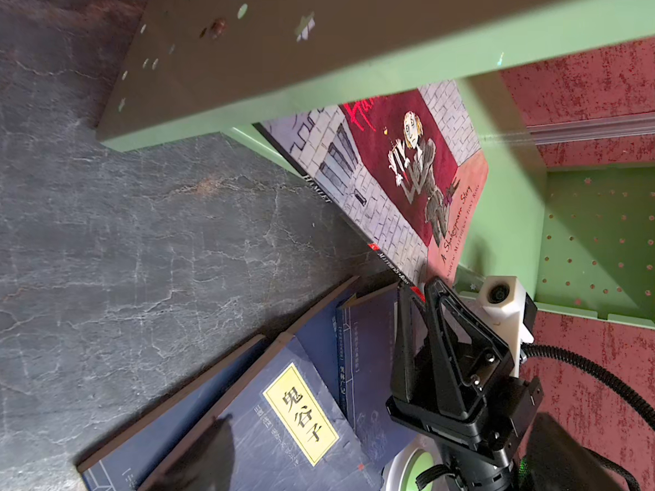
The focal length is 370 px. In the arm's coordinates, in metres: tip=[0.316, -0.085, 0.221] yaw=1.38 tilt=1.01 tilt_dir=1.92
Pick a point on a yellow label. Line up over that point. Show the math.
Yellow label: at (288, 395)
Where the gripper would land: (94, 313)
Error right in the picture ~ 0.120 m
Error up in the picture ~ -0.082 m
Picture right, in the arm's axes = (cos(yaw), sin(yaw)) = (cos(1.38), sin(1.38)) = (0.190, 0.982)
Picture up, in the arm's axes = (-sin(yaw), cos(yaw)) = (-0.982, 0.190)
Move = error right * picture right + error up * picture up = 0.120 * (0.190, 0.982) + (-0.082) * (-0.982, 0.190) = (0.103, 0.102) m
Goal = tip + move = (0.316, -0.085) + (0.103, 0.102) = (0.419, 0.017) m
Length of the move = sqrt(0.103**2 + 0.102**2) = 0.145 m
Lined up to begin with (within 0.02 m)? 0.145 >= 0.02, so no
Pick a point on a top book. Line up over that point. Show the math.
Top book: at (391, 158)
Where the gripper would land: (94, 313)
Error right in the picture ~ 0.110 m
Error up in the picture ~ 0.085 m
Picture right, in the arm's axes = (cos(yaw), sin(yaw)) = (cos(1.38), sin(1.38)) = (0.190, 0.982)
Picture up, in the arm's axes = (-sin(yaw), cos(yaw)) = (-0.982, 0.190)
Move = error right * picture right + error up * picture up = 0.110 * (0.190, 0.982) + 0.085 * (-0.982, 0.190) = (-0.063, 0.124) m
Goal = tip + move = (0.316, -0.085) + (-0.063, 0.124) = (0.253, 0.039) m
Length of the move = sqrt((-0.063)**2 + 0.124**2) = 0.139 m
Lined up to begin with (within 0.02 m)? 0.139 >= 0.02, so no
